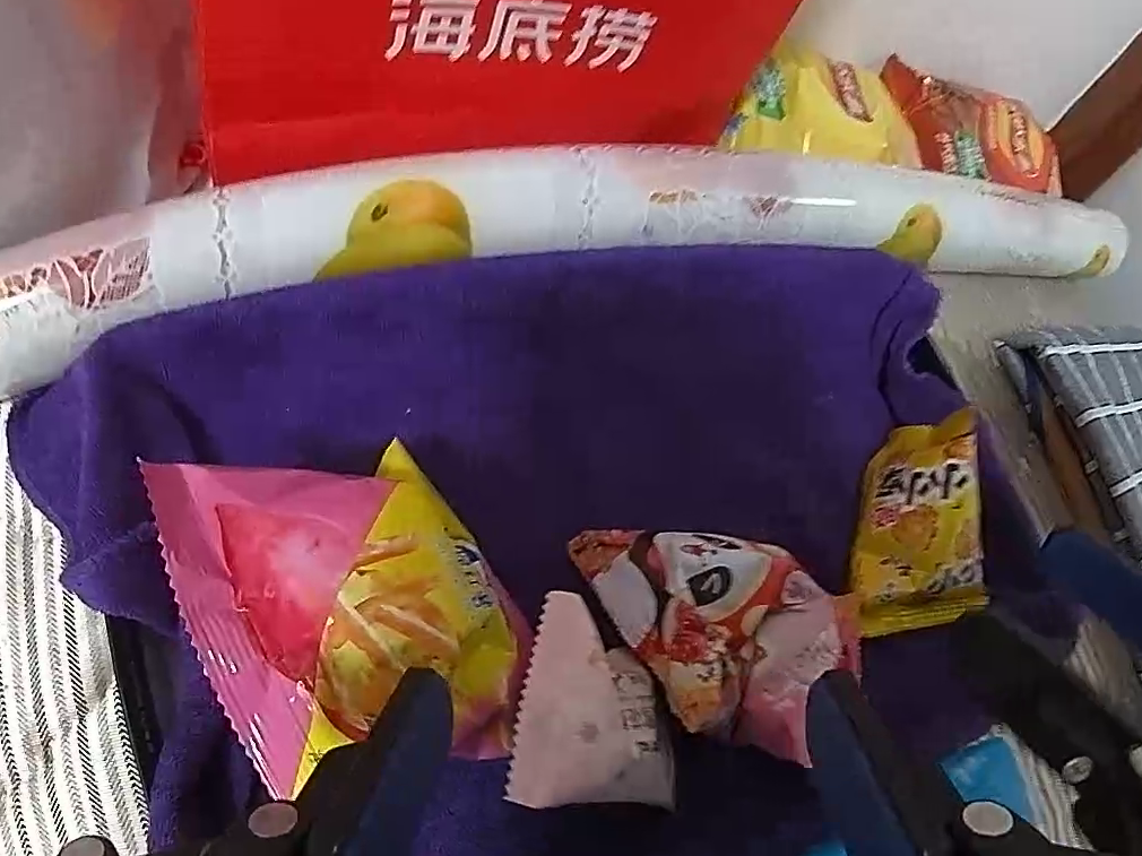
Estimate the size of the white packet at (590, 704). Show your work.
Real span ≈ 4.7 cm
Edges: (590, 615), (590, 803)
Span in the image = 803 - 615 = 188 px
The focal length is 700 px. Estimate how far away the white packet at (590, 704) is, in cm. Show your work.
Depth = focal length · real span / span in the image = 700 · 4.7 / 188 = 17.5 cm
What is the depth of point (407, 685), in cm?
10.6
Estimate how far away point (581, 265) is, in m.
0.240
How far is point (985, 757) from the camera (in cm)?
18.9
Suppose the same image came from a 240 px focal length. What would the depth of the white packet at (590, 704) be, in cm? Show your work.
Depth = focal length · real span / span in the image = 240 · 4.7 / 188 = 6.0 cm
